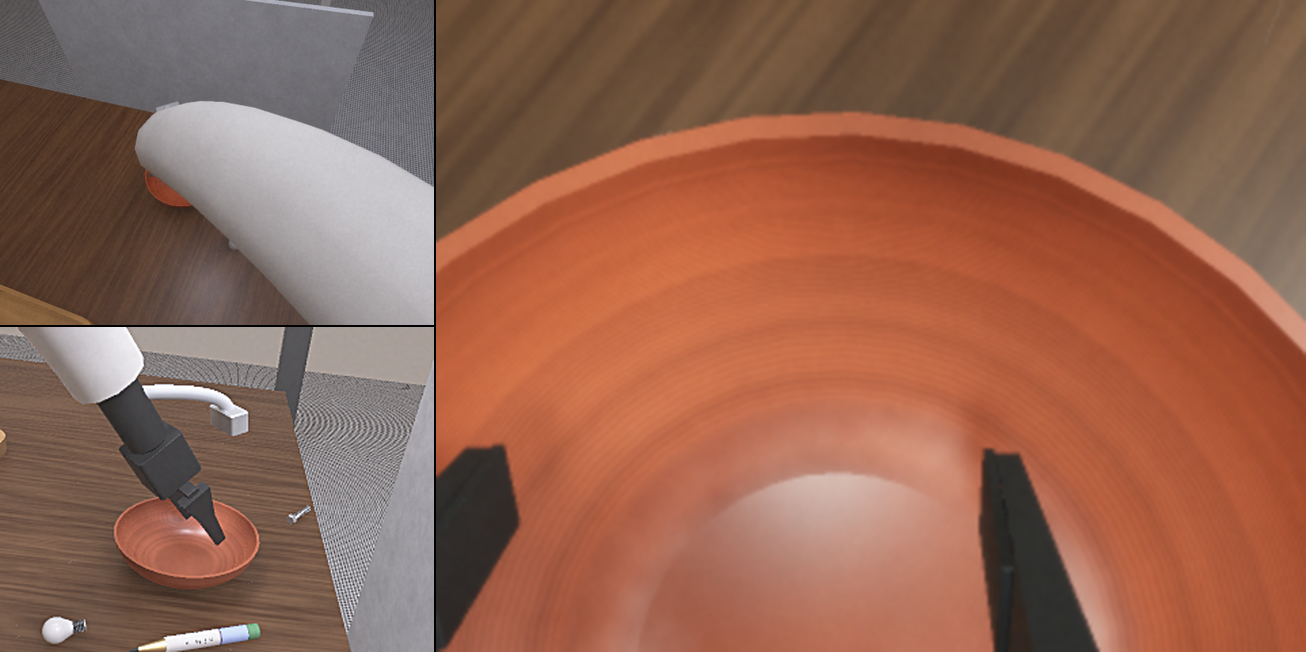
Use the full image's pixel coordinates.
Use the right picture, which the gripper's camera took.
When the bowl at (811, 591) and the spot at (1295, 474) are compared by camera distance, the farther is the bowl at (811, 591).
The estimated depth of the spot at (779, 446) from the camera is 15.4 cm.
Between the spot at (1042, 352) and the spot at (750, 158), the object deeper in the scene is the spot at (1042, 352).
Measured from the camera, the spot at (832, 456) is 15.4 cm away.
From the lens, the spot at (1277, 364) is about 12.5 cm away.
